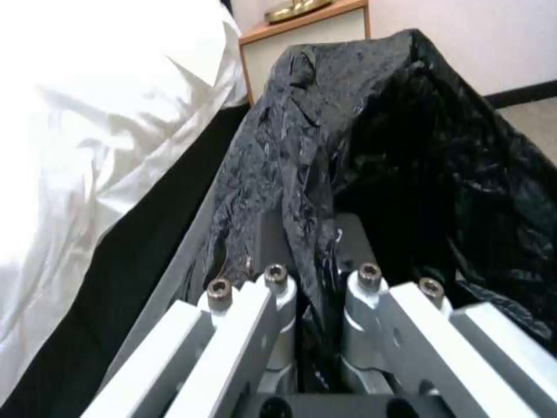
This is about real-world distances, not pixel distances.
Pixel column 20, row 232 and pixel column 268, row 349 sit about 329 mm from each other.
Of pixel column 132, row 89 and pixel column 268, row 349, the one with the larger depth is pixel column 132, row 89.
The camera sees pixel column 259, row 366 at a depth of 79 mm.
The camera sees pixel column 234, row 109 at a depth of 953 mm.
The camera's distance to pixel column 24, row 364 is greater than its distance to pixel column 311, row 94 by 138 mm.
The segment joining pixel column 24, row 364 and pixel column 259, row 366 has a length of 337 mm.
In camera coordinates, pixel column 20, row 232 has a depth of 286 mm.
